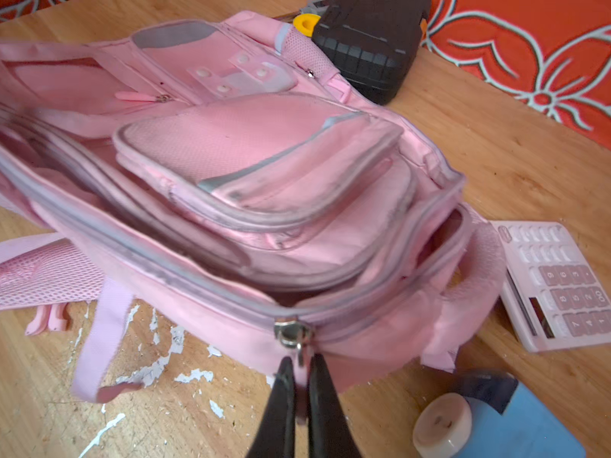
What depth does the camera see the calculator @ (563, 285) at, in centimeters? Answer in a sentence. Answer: The depth of the calculator @ (563, 285) is 26.2cm.
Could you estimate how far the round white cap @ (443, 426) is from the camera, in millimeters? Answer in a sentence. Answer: Seen from the camera, the round white cap @ (443, 426) lies at a depth of 182mm.
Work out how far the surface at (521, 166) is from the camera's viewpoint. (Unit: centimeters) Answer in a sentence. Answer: Measured from the camera, the surface at (521, 166) is 35.2cm away.
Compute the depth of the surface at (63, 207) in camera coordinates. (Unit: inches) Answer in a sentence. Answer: The surface at (63, 207) has a depth from the camera of 4.2in.
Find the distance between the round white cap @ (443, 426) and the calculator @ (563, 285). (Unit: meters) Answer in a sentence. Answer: The actual distance between the round white cap @ (443, 426) and the calculator @ (563, 285) is close to 0.197m.
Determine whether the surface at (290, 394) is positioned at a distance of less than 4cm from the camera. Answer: No
